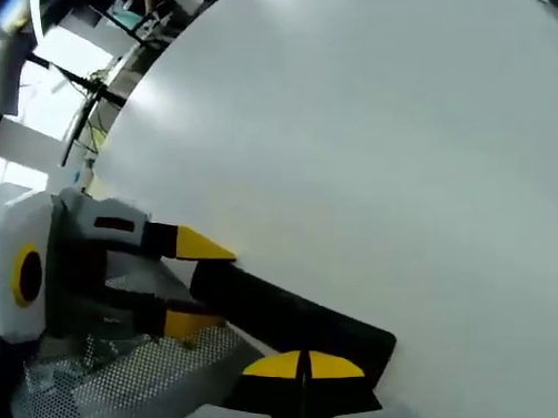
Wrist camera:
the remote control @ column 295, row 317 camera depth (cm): 12.6
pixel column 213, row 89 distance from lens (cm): 27.8
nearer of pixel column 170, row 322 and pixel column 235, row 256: pixel column 170, row 322
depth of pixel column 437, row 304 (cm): 10.2
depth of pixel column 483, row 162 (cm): 10.9
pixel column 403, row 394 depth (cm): 9.2
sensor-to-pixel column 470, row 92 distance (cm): 12.3
